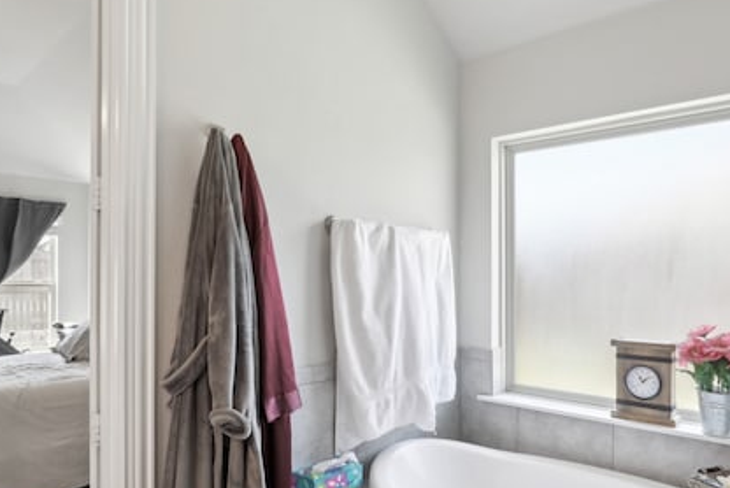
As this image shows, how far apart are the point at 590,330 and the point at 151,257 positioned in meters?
1.81

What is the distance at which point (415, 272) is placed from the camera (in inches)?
82.7

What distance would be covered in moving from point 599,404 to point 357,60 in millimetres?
1735

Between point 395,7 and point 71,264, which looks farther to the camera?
point 71,264

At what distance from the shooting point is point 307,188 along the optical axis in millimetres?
1832

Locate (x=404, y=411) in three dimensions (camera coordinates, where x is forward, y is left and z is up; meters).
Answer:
(2.03, -0.15, -0.66)

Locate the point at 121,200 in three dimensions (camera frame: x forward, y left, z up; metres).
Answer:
(1.38, 0.63, 0.11)

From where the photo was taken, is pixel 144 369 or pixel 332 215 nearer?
pixel 144 369

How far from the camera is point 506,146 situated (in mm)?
2539

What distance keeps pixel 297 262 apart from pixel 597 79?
1427 millimetres

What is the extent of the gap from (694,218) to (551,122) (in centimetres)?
68

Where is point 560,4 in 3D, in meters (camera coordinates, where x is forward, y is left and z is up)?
(2.17, -0.79, 0.97)

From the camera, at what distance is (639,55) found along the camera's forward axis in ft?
6.74

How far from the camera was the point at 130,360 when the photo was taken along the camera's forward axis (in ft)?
4.53

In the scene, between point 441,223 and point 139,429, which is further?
point 441,223

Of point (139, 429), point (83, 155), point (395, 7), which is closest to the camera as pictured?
point (139, 429)

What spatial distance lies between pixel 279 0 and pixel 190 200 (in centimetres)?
77

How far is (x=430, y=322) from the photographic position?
7.16 ft

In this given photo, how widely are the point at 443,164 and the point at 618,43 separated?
844 mm

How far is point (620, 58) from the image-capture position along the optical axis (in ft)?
6.90

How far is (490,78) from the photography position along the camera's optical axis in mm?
2474

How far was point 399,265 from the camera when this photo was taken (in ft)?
6.66

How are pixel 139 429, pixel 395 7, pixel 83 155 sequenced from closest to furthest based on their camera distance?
pixel 139 429 < pixel 395 7 < pixel 83 155
